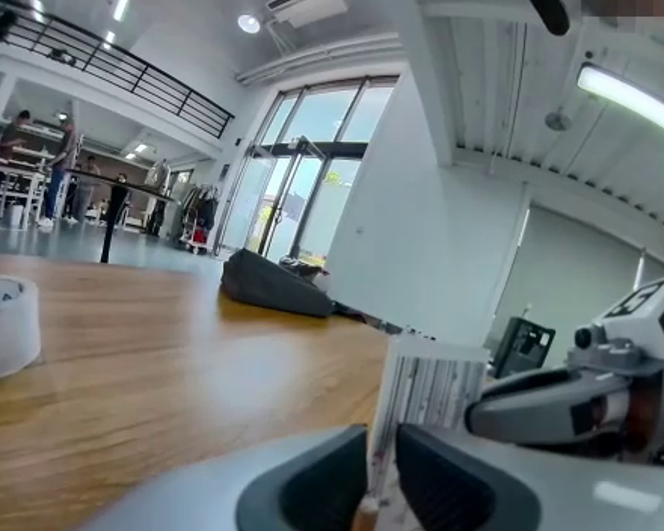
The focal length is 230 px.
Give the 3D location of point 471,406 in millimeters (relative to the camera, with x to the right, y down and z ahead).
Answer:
(81, 82, 101)

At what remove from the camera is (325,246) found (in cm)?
369.8

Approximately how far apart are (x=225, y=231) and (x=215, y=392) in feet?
15.830

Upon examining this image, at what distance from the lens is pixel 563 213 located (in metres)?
1.891

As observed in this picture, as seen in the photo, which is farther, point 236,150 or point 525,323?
point 236,150

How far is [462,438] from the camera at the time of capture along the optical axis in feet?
0.202

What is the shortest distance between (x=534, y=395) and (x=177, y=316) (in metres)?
0.483

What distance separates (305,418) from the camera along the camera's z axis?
207 millimetres

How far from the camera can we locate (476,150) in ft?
7.945

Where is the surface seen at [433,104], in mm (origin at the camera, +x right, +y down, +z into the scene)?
(850, -1529, 1821)

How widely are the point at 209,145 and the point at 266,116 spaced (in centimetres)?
147.0

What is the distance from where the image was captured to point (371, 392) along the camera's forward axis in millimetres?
297

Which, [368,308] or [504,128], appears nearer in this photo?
[504,128]

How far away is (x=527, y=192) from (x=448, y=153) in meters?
1.042

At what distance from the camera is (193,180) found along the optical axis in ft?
18.376

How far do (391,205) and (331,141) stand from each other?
1982 mm

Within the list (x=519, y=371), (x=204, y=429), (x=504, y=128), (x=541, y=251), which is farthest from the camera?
(x=541, y=251)

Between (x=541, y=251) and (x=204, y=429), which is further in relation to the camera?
(x=541, y=251)

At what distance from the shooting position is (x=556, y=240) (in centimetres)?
194.6

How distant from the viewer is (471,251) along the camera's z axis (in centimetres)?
235.3

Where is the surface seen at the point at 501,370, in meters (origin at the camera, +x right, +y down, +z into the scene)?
(1.526, 0.913, 1.549)

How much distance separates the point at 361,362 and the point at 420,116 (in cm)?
366.6

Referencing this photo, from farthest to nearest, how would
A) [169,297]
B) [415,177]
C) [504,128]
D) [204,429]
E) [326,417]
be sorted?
[415,177] → [504,128] → [169,297] → [326,417] → [204,429]
